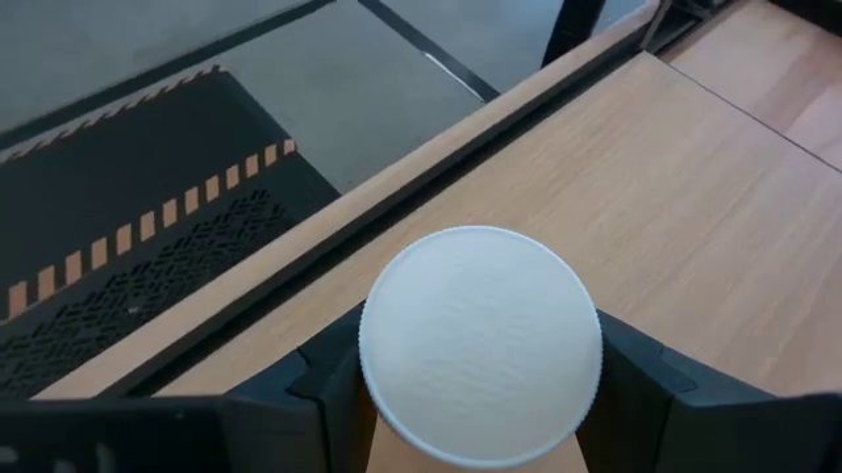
distance from camera to the white-capped bottle at (480, 344)	7.7 centimetres
